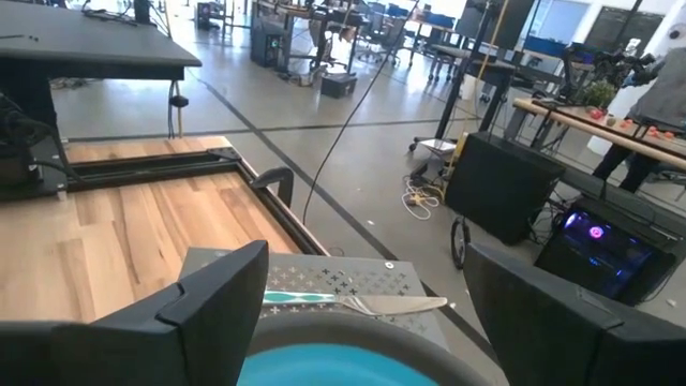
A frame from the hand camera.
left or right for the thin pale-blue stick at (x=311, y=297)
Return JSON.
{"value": "left"}
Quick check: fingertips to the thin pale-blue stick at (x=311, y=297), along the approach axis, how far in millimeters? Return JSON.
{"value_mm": 158}
